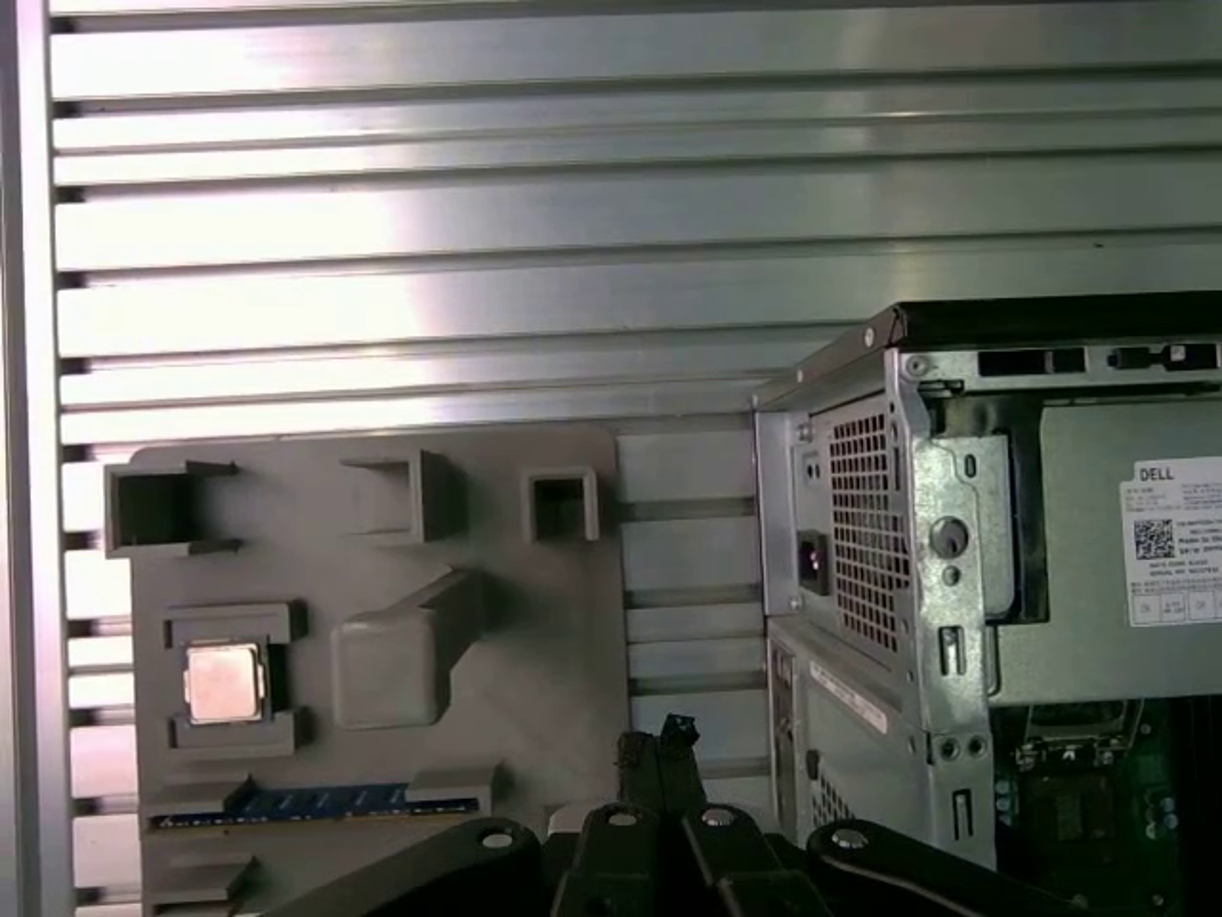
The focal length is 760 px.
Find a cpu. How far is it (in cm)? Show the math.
Pixel: (222, 681)
Edge pixels: (221, 644), (227, 724)
Size in pixels = √((227 - 221)² + (724 - 644)²) = 80 px
Physical size ≈ 3.4 cm
Depth = focal length · physical size / size in pixels = 760 · 3.4 / 80 = 32.3 cm
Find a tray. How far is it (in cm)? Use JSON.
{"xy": [575, 633], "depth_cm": 34.2}
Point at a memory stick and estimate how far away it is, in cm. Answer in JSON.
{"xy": [327, 805], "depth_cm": 32.0}
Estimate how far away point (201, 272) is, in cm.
35.0
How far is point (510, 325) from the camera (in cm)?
35.0
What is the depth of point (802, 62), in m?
0.357
